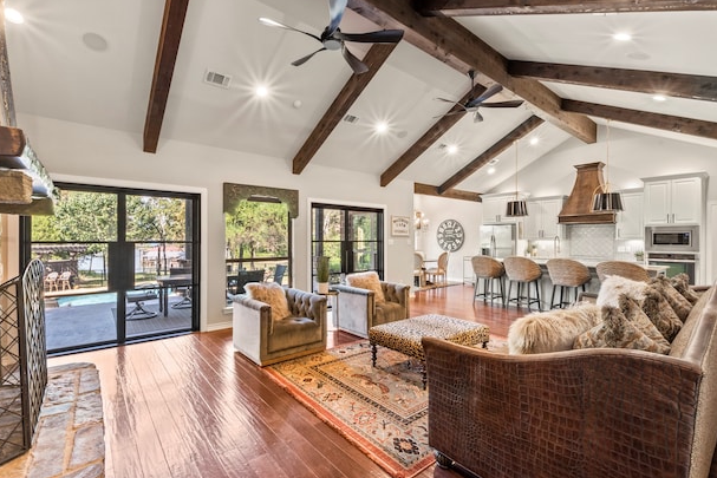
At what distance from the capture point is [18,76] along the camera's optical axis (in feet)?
11.3

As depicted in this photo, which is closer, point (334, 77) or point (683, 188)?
point (334, 77)

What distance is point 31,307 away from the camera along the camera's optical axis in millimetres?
1758

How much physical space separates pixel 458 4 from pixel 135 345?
5.36 metres

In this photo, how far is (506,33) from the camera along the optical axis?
395 centimetres

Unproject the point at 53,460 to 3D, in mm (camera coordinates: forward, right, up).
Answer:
(1474, -1327, -968)

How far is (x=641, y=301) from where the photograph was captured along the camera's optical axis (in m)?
2.00

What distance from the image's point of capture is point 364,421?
2521mm

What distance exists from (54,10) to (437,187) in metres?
7.45

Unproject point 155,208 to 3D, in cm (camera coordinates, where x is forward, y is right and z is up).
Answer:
(474, -285, 43)

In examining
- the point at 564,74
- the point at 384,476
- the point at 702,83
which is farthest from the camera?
the point at 564,74

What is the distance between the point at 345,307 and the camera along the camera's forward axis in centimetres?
479

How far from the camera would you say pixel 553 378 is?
148cm

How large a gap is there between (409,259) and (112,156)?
5938mm

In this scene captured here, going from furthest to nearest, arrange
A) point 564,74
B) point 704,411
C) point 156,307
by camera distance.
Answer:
1. point 156,307
2. point 564,74
3. point 704,411

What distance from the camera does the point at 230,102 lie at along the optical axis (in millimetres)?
4479

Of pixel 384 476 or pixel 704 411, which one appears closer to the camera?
pixel 704 411

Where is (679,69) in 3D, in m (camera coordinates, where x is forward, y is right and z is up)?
(3.56, 3.42, 1.81)

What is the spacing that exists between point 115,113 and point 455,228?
9495 mm

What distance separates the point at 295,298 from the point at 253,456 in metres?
2.18

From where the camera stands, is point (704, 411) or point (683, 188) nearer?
point (704, 411)

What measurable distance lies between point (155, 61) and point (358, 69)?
7.13 ft

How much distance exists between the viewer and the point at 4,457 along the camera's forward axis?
144 centimetres
